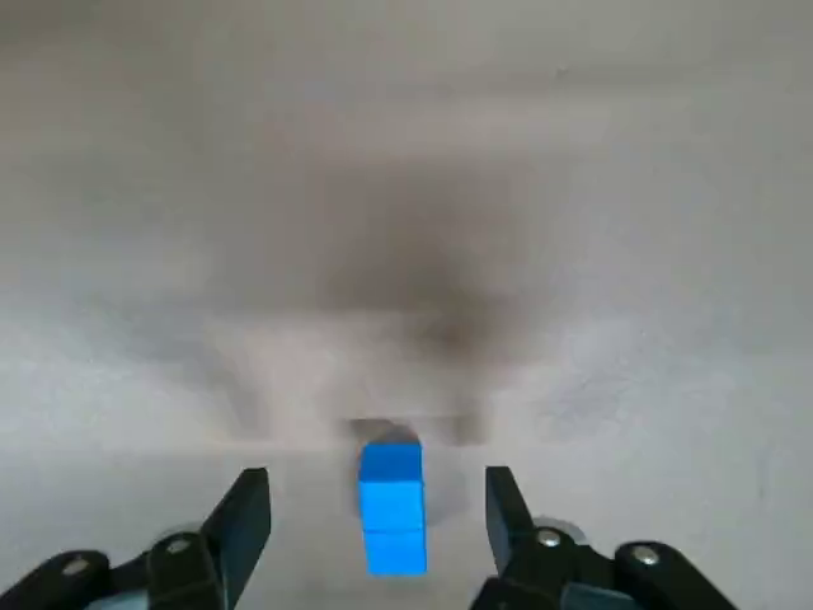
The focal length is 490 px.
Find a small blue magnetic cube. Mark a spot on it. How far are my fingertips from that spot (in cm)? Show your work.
Where the fingertips would meet: pixel (381, 479), depth ≈ 15.6 cm
Small blue magnetic cube: pixel (389, 507), depth ≈ 14.8 cm
Forward = object depth − fingertip depth = 14.8 − 15.6 = -0.8 cm
Right of the fingertips ≈ 0.3 cm
Down from the fingertips ≈ 0.6 cm
Straight-line distance = √(forward² + right² + down²) = √((-0.8)² + 0.3² + 0.6²) = 1.0 cm
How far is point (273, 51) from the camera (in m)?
0.131
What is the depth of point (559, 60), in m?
0.130
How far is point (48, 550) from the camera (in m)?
0.184
